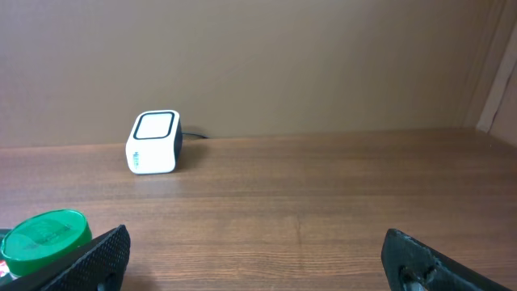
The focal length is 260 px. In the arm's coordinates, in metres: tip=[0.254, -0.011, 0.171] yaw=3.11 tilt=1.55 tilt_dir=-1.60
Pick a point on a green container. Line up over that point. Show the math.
Green container: pixel (51, 234)
Spot straight below the gripper: below the image
Gap right in the image ≈ -0.200 m
Gap up in the image ≈ 0.114 m
Image right, in the arm's axes = (cos(yaw), sin(yaw)) = (cos(3.11), sin(3.11)) = (-1.000, 0.032)
Image up, in the arm's axes = (-sin(yaw), cos(yaw)) = (-0.032, -1.000)
Move = gap right · image right + gap up · image up = -0.200 · (-1.000, 0.032) + 0.114 · (-0.032, -1.000) = (0.196, -0.120) m
Target = tip + move = (0.254, -0.011) + (0.196, -0.120) = (0.450, -0.131) m
Distance to move = √(0.196² + (-0.120)²) = 0.230 m
Already lined up (within 0.02 m)? 0.230 ≥ 0.02, so no
